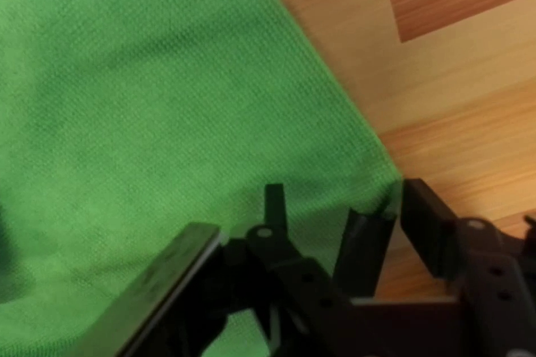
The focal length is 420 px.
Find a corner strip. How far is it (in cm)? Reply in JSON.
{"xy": [363, 251], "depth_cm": 16.9}
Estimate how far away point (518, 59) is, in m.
0.15
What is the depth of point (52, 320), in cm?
20.6
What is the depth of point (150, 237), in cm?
19.0
